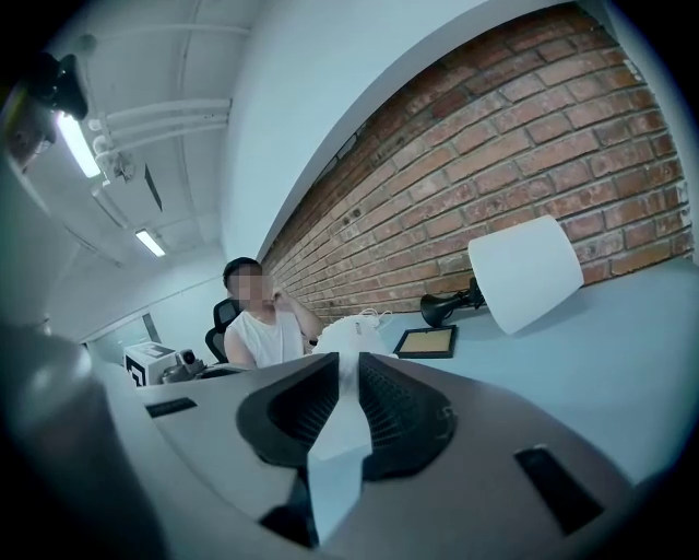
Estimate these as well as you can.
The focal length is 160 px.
* **far object the point at (354, 138) vs the point at (250, 213):** The point at (250, 213).
* **z offset the point at (209, 270) from the point at (426, 173):** 291 centimetres.
* **distance from camera to the point at (265, 263):** 169 centimetres.
